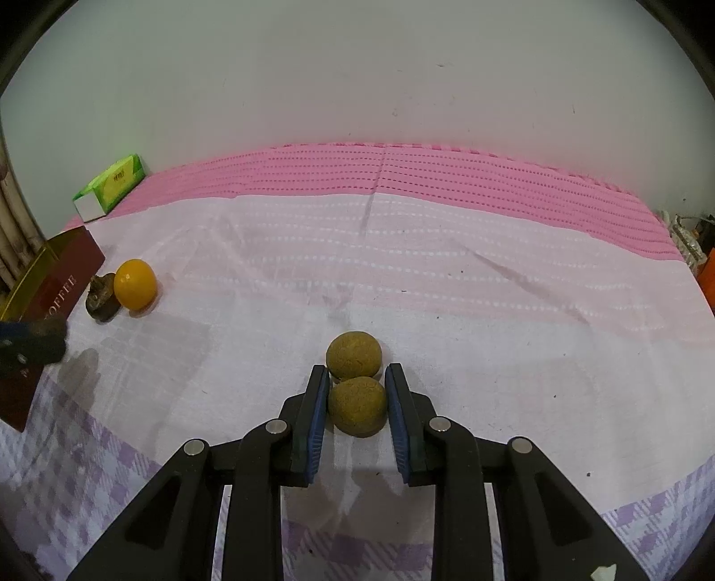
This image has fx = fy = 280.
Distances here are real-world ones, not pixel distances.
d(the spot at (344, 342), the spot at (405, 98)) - 32.4 centimetres
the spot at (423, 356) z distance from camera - 13.2 centimetres
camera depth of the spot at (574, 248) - 18.5 centimetres
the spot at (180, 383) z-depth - 12.6 centimetres
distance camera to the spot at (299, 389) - 12.4 centimetres
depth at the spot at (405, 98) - 27.3 centimetres
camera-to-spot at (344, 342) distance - 11.8 centimetres
